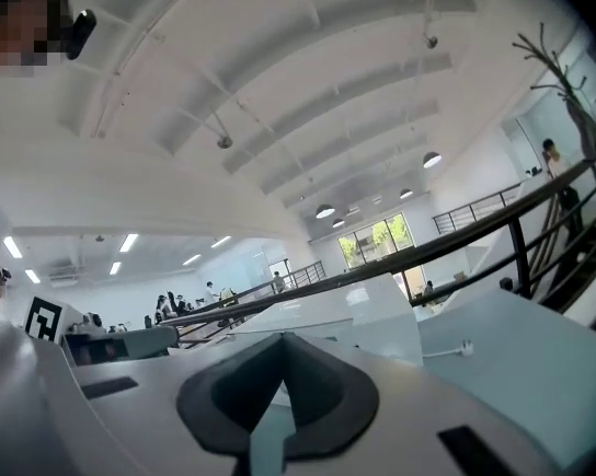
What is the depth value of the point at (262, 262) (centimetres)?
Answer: Approximately 510.7 centimetres.
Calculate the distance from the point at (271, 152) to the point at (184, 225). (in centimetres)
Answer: Approximately 253.4 centimetres.
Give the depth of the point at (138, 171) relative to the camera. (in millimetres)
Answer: Approximately 1704 millimetres.
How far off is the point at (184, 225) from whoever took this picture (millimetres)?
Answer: Approximately 2242 millimetres.
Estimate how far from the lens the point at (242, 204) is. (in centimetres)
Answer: Approximately 385.5 centimetres.
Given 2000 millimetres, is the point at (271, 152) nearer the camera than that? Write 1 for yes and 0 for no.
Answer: 0
